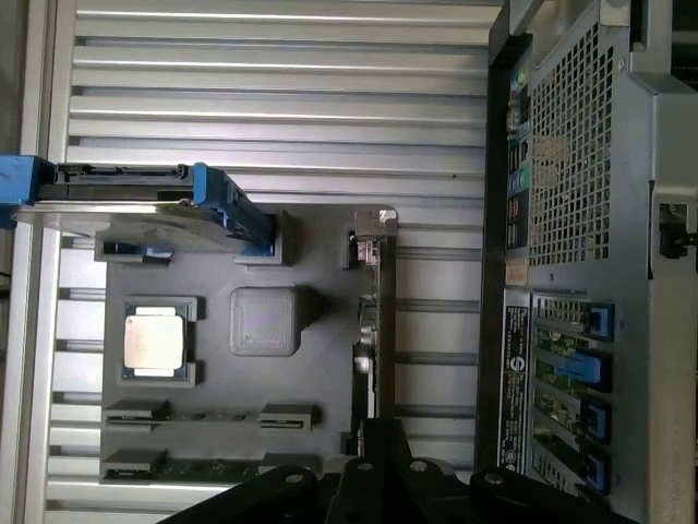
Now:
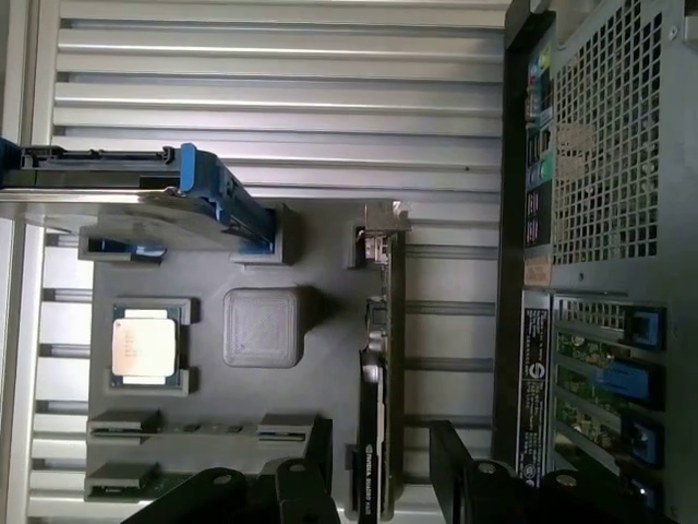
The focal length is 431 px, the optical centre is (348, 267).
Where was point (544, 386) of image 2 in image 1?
[524, 378]
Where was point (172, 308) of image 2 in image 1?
[180, 306]
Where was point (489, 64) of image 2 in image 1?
[475, 79]
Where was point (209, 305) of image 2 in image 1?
[214, 303]
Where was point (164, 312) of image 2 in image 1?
[172, 310]
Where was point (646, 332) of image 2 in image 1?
[598, 325]
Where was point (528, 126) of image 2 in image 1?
[509, 137]
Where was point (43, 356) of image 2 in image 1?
[59, 351]
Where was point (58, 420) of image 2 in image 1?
[73, 410]
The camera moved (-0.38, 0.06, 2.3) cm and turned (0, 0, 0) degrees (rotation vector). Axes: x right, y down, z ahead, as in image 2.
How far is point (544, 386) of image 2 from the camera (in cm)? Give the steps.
Same point in image 1: (524, 378)
Lens distortion: small
Corrected for the turn = (524, 378) rotated by (0, 0, 0) degrees = (524, 378)
Disparity in x = 524 - 544 = -20 px
Pixels from centre = 524 - 348 = 176 px
Depth = (focal length * move right - pixels from centre * move ahead) / disparity = (431 * (-0.38) - 176 * 2.3) / (-20) = (-163.78 - 404.8) / (-20) = -568.58 / (-20) = 28.4 cm
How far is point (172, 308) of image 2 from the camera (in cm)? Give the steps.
Same point in image 1: (180, 306)
Lens distortion: small
Corrected for the turn = (180, 306) rotated by (0, 0, 0) degrees = (180, 306)
Disparity in x = 180 - 172 = 8 px, too small to triangulate
Depth ≈ 28.9 cm
